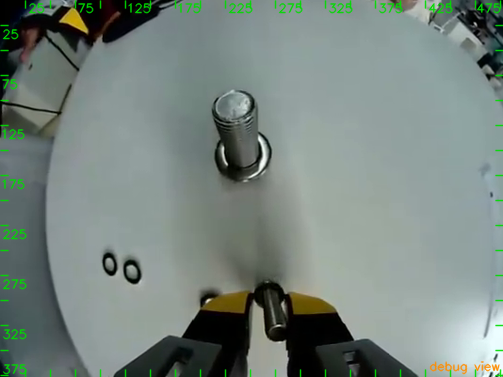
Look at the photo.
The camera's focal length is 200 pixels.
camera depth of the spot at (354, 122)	0.15 m
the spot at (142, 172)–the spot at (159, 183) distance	0.02 m
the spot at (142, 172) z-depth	0.14 m
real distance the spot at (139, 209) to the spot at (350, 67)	0.24 m
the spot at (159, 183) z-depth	0.14 m
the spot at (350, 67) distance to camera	0.17 m
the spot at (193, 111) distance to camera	0.15 m
